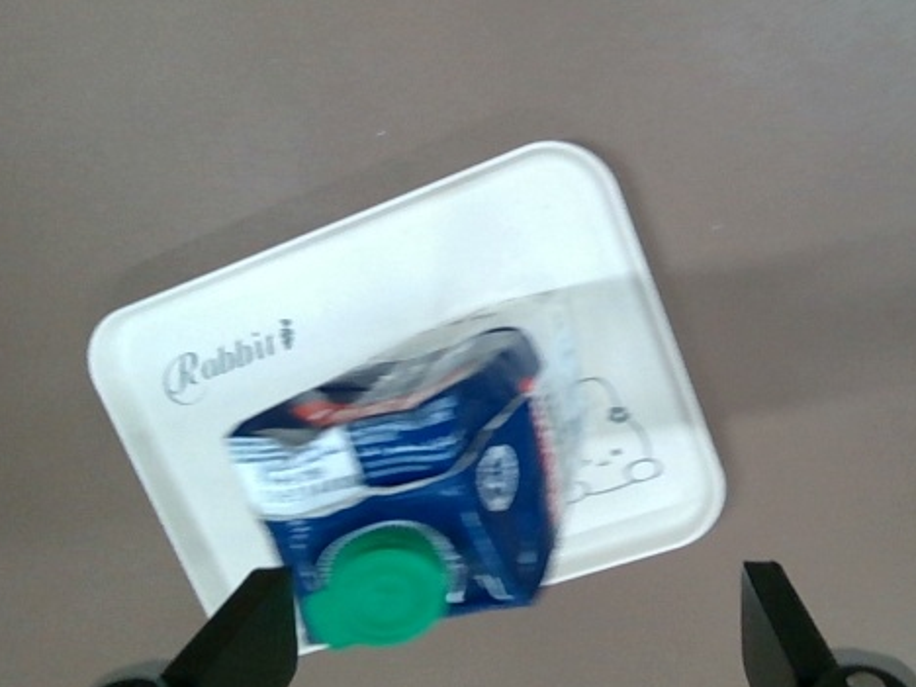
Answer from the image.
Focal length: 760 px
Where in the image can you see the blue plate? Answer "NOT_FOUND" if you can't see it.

NOT_FOUND

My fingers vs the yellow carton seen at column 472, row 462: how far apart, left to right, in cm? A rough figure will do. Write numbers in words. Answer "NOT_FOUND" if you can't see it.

NOT_FOUND

